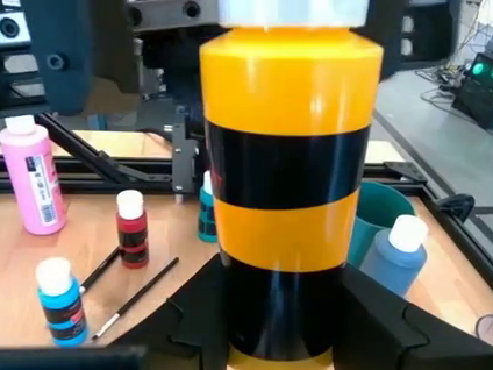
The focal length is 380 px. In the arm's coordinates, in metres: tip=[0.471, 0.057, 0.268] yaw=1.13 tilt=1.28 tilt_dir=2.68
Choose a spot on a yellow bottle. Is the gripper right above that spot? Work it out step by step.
Yellow bottle: pixel (290, 69)
Going straight down, the gripper lands at: (280, 270)
Error right in the image ~ -0.008 m, ignoring height (the point only appears right of the landing spot because of the viewpoint)
Error up in the image ~ -0.013 m, ignoring height (the point only appears above the landing spot because of the viewpoint)
Image right, in the arm's axes = (cos(yaw), sin(yaw)) = (cos(1.13), sin(1.13)) = (0.427, 0.904)
Image up, in the arm's axes = (-sin(yaw), cos(yaw)) = (-0.904, 0.427)
Move = error right * image right + error up * image up = -0.008 * (0.427, 0.904) + (-0.013) * (-0.904, 0.427) = (0.008, -0.013) m
New position = tip + move = (0.471, 0.057) + (0.008, -0.013) = (0.479, 0.044) m
Distance to move = sqrt(0.008**2 + (-0.013)**2) = 0.015 m
Lined up (within 0.02 m)? 0.015 < 0.02, so yes
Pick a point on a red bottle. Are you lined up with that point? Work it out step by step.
Red bottle: pixel (130, 201)
Going straight down, the gripper lands at: (280, 270)
Error right in the image ~ -0.119 m
Error up in the image ~ 0.254 m
Image right, in the arm's axes = (cos(yaw), sin(yaw)) = (cos(1.13), sin(1.13)) = (0.427, 0.904)
Image up, in the arm's axes = (-sin(yaw), cos(yaw)) = (-0.904, 0.427)
Move = error right * image right + error up * image up = -0.119 * (0.427, 0.904) + 0.254 * (-0.904, 0.427) = (-0.280, 0.001) m
New position = tip + move = (0.471, 0.057) + (-0.280, 0.001) = (0.191, 0.058) m
Distance to move = sqrt((-0.280)**2 + 0.001**2) = 0.280 m
Lined up (within 0.02 m)? 0.280 >= 0.02, so no
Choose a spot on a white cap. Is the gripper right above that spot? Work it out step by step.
White cap: pixel (409, 230)
Going straight down, the gripper lands at: (280, 270)
Error right in the image ~ 0.147 m
Error up in the image ~ 0.176 m
Image right, in the arm's axes = (cos(yaw), sin(yaw)) = (cos(1.13), sin(1.13)) = (0.427, 0.904)
Image up, in the arm's axes = (-sin(yaw), cos(yaw)) = (-0.904, 0.427)
Move = error right * image right + error up * image up = 0.147 * (0.427, 0.904) + 0.176 * (-0.904, 0.427) = (-0.096, 0.208) m
New position = tip + move = (0.471, 0.057) + (-0.096, 0.208) = (0.375, 0.265) m
Distance to move = sqrt((-0.096)**2 + 0.208**2) = 0.229 m
Lined up (within 0.02 m)? 0.229 >= 0.02, so no
